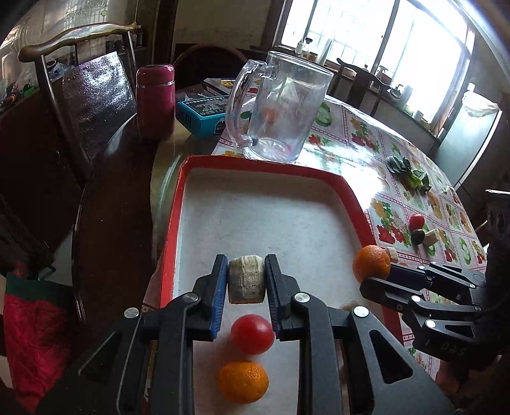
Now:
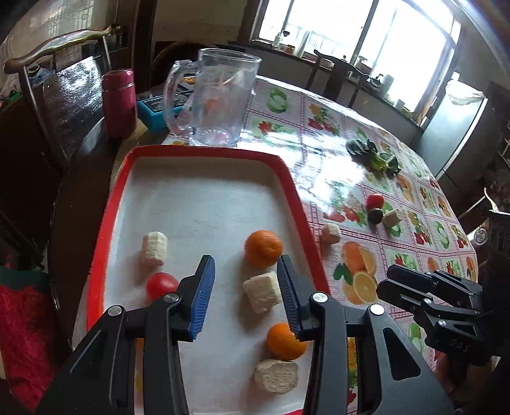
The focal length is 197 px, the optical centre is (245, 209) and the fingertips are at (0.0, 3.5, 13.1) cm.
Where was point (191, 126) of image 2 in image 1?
[251, 136]
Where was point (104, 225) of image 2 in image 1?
[167, 243]
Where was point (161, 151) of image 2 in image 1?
[220, 163]
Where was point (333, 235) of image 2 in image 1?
[393, 259]
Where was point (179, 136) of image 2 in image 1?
[239, 146]
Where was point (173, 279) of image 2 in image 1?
[265, 321]
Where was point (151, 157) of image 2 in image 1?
[208, 169]
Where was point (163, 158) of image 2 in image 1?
[222, 171]
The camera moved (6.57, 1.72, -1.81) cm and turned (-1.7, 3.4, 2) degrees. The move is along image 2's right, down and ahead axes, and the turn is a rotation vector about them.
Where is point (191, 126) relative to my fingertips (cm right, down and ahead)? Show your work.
Same point in image 1: (251, 136)
Lens distortion: too large to triangulate
Estimated depth ≈ 25.0 cm
Right of the camera ≈ -7.5 cm
Down from the camera ≈ -11.6 cm
Offset = (right, down, depth) - fingertips = (-7.5, -11.6, 25.0) - (0.0, 3.5, 13.1) = (-7.5, -15.1, 11.9) cm
Would the fingertips close on that exact spot? no
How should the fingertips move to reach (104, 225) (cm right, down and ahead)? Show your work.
Same point in image 1: (167, 243)
Lens distortion: too large to triangulate
Estimated depth ≈ 14.7 cm
Right of the camera ≈ -13.0 cm
Down from the camera ≈ 1.4 cm
Offset = (right, down, depth) - fingertips = (-13.0, 1.4, 14.7) - (0.0, 3.5, 13.1) = (-13.0, -2.1, 1.6) cm
Would the fingertips close on that exact spot? no
